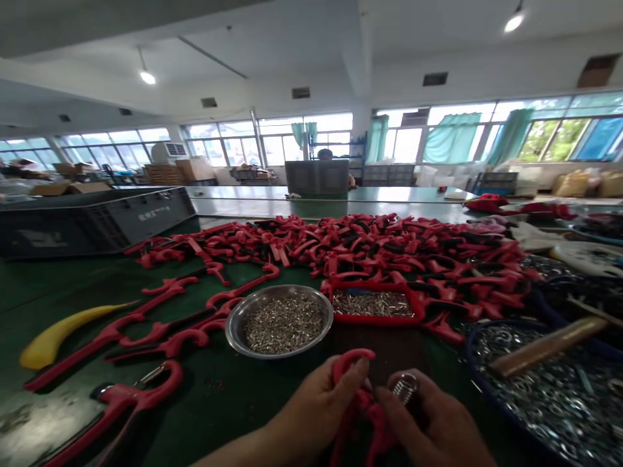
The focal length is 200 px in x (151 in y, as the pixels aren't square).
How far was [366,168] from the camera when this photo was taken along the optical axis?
206.80 inches

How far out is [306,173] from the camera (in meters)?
1.981

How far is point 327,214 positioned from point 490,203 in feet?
3.472

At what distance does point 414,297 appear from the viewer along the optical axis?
40.7 centimetres

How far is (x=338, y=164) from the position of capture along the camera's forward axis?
1851 mm

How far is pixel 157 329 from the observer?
391mm

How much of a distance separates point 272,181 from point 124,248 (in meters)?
5.577

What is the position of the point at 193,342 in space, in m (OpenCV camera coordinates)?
(-0.207, 0.255, 0.364)

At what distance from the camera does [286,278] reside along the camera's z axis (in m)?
0.571

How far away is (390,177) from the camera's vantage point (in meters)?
4.797

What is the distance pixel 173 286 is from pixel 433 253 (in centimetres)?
73.6

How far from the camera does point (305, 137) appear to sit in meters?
5.515

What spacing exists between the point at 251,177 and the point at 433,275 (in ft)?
23.196

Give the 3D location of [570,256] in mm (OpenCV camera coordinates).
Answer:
(730, 86, 519)

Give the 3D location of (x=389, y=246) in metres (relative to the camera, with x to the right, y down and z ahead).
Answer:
(0.215, 0.048, 0.538)

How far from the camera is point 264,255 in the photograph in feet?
2.162
